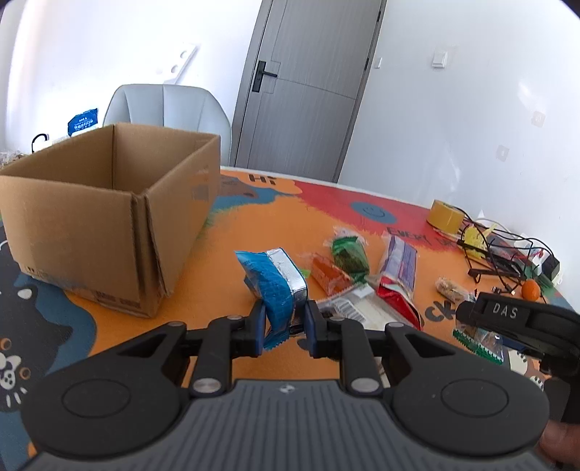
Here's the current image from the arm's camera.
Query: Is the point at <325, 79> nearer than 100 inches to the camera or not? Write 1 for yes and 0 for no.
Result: 1
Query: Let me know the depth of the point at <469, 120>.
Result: I'd estimate 80.3 centimeters.
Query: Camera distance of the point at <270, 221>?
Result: The depth is 35.5 centimeters.
